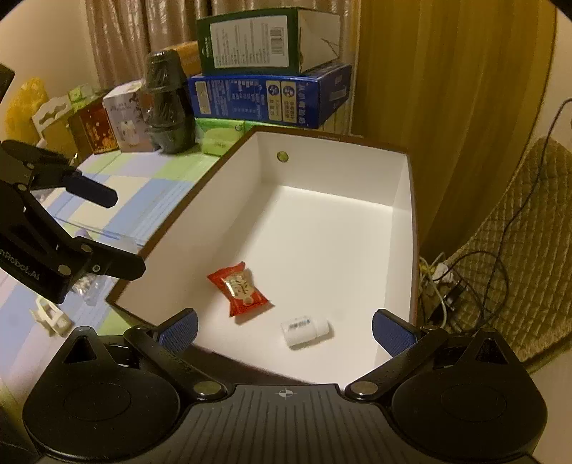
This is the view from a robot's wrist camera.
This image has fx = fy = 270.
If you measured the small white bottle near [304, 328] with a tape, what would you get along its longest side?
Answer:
I'd say 5.0 centimetres.
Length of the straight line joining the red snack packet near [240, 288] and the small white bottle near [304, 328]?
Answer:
Close to 8.9 centimetres.
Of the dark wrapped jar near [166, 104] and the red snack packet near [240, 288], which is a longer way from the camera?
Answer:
Looks like the dark wrapped jar.
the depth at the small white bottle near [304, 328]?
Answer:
Approximately 27.4 centimetres.
